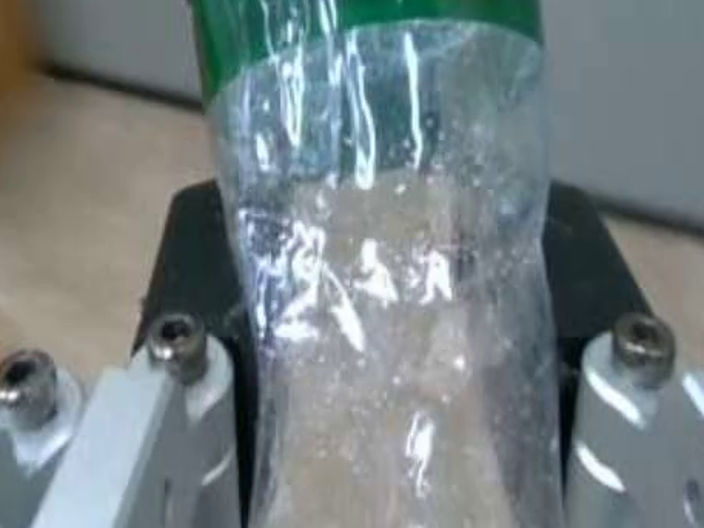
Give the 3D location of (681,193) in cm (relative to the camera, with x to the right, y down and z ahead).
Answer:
(31.0, -5.1, 72.3)

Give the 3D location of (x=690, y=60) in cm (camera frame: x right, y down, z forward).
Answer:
(29.3, -13.2, 65.9)

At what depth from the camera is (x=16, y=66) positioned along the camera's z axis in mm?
876

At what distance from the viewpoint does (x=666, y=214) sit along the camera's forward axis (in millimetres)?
740

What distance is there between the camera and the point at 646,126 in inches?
27.67

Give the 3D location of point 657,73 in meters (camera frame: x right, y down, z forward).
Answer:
(0.270, -0.127, 0.674)

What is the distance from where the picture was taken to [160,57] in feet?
2.783

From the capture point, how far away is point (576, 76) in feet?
2.301

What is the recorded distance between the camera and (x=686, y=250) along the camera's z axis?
0.735m

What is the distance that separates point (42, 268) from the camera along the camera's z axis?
717mm

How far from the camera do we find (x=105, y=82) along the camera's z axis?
0.893 meters

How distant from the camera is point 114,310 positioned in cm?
68.6
